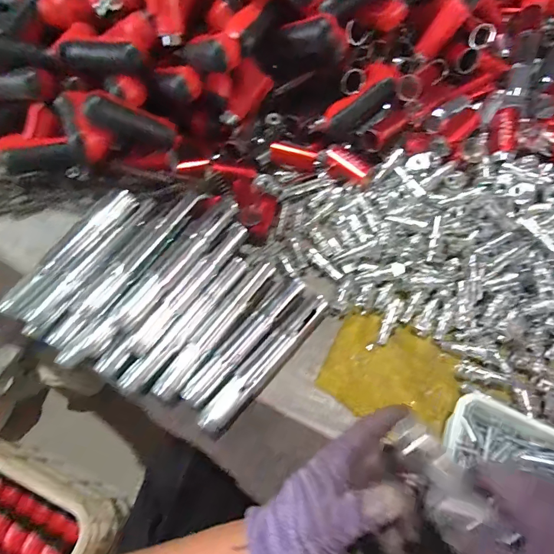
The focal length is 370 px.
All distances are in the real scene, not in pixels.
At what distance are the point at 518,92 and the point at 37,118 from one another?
0.61m

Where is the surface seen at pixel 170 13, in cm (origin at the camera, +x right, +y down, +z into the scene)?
(-12.4, -30.8, 42.7)

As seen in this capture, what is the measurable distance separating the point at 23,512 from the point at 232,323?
0.59 m

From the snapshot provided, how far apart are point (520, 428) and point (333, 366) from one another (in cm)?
18.1

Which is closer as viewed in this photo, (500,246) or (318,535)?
(318,535)

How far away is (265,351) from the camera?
379 mm

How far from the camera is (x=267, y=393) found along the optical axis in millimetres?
376

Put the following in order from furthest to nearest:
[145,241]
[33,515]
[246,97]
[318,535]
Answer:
[33,515]
[246,97]
[145,241]
[318,535]

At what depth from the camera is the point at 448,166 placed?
0.46 metres

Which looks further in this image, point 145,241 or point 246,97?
point 246,97

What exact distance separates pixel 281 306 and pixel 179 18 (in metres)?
0.36

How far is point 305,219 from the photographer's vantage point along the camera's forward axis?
0.47 metres

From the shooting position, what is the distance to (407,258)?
40.0 cm

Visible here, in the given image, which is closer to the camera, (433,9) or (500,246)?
(500,246)

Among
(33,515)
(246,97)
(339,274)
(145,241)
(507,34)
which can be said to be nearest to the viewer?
(145,241)

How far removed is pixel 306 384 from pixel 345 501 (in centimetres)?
14.6

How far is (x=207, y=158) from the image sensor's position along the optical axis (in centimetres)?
51.9

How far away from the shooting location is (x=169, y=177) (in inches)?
17.85

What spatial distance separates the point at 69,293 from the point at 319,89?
0.52 metres

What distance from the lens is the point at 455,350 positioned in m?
0.40

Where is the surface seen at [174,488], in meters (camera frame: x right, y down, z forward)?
(-0.113, 0.235, 0.406)

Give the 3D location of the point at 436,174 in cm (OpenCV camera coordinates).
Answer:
(19.7, -12.7, 45.4)

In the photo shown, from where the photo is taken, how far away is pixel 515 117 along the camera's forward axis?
453 millimetres
